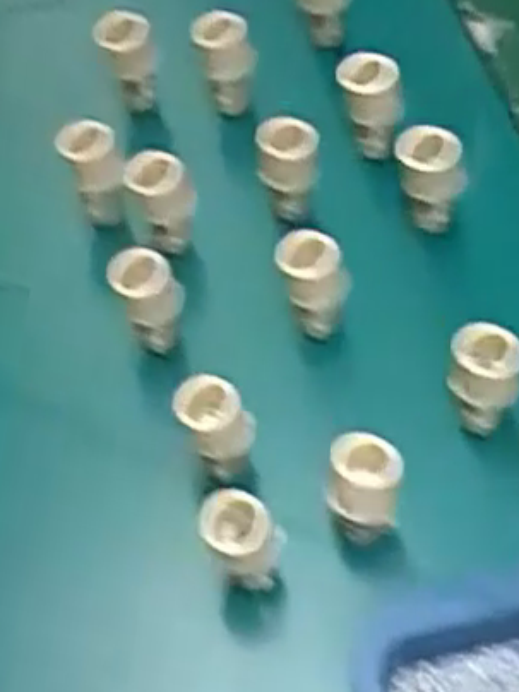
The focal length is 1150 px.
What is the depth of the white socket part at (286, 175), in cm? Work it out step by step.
Endpoints: (290, 115), (281, 219)
Real size: about 3.9 cm
Apparent size = sqrt((290 - 281)^2 + (219 - 115)^2) = 104 px
Depth = focal length * real size / apparent size = 1150 * 3.9 / 104 = 43.1 cm
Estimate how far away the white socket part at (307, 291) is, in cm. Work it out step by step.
Endpoints: (291, 230), (331, 335)
Real size: about 3.8 cm
Apparent size = sqrt((331 - 291)^2 + (335 - 230)^2) = 112 px
Depth = focal length * real size / apparent size = 1150 * 3.8 / 112 = 39.0 cm
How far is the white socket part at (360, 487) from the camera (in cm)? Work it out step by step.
Endpoints: (365, 431), (365, 545)
Real size: about 3.5 cm
Apparent size = 545 - 431 = 114 px
Depth = focal length * real size / apparent size = 1150 * 3.5 / 114 = 35.3 cm
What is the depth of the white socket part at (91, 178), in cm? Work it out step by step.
Endpoints: (74, 120), (121, 223)
Real size: about 4.2 cm
Apparent size = sqrt((121 - 74)^2 + (223 - 120)^2) = 113 px
Depth = focal length * real size / apparent size = 1150 * 4.2 / 113 = 42.7 cm
